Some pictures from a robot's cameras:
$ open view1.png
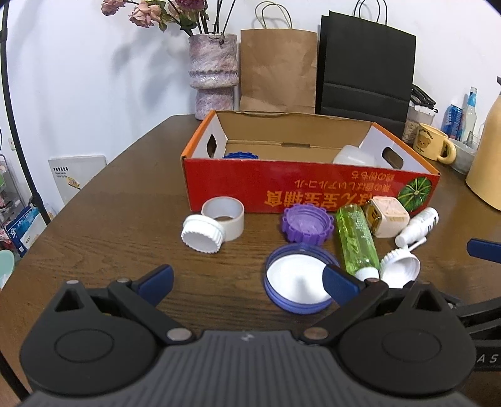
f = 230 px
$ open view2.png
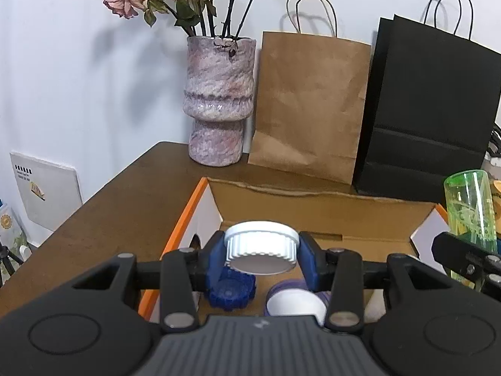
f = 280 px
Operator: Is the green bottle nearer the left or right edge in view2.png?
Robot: right
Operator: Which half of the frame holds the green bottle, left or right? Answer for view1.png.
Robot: right
